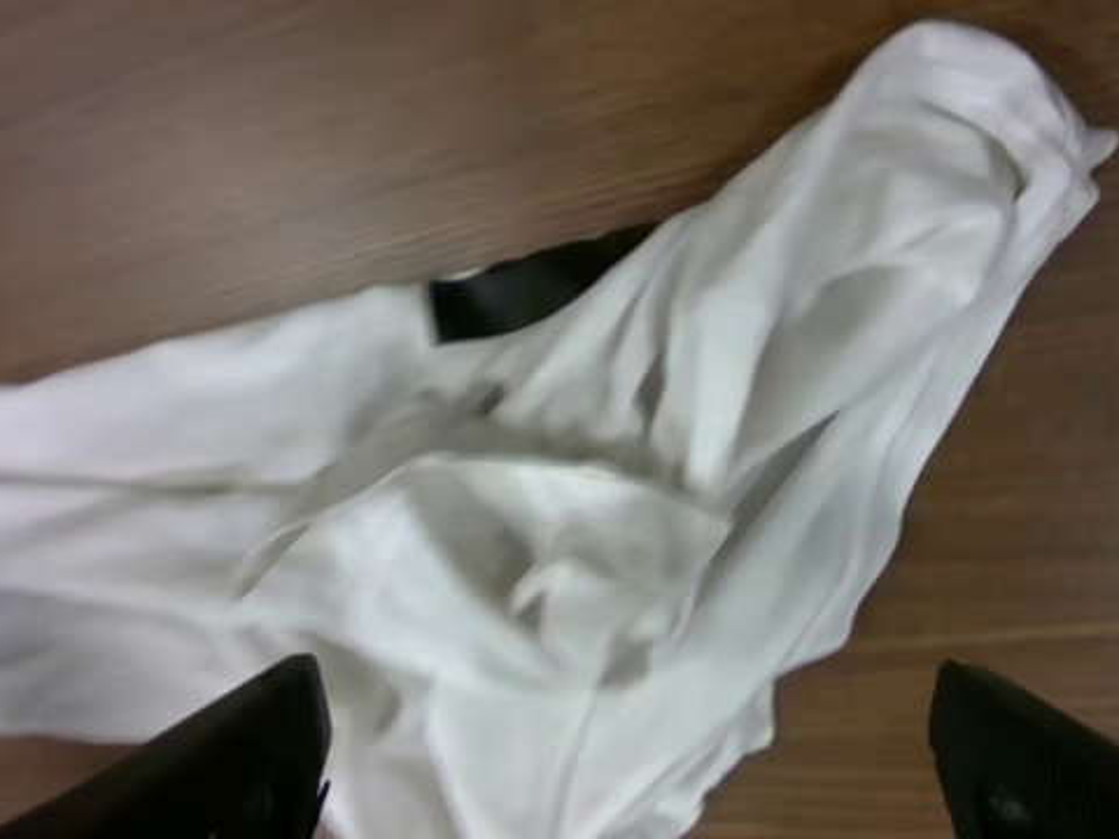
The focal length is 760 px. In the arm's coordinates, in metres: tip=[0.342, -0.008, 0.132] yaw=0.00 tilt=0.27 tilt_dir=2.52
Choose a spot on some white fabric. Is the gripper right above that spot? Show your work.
White fabric: pixel (556, 520)
Where the gripper would land: (746, 428)
Error right in the image ≈ -0.057 m
Error up in the image ≈ -0.034 m
Image right, in the arm's axes = (cos(yaw), sin(yaw)) = (cos(0.00), sin(0.00)) = (1.000, 0.000)
Image up, in the arm's axes = (-sin(yaw), cos(yaw)) = (0.000, 1.000)
Move = error right * image right + error up * image up = -0.057 * (1.000, 0.000) + (-0.034) * (0.000, 1.000) = (-0.057, -0.034) m
New position = tip + move = (0.342, -0.008) + (-0.057, -0.034) = (0.285, -0.042) m
Length of the move = sqrt((-0.057)^2 + (-0.034)^2) = 0.066 m
Lined up (within 0.02 m)? 0.066 >= 0.02, so no
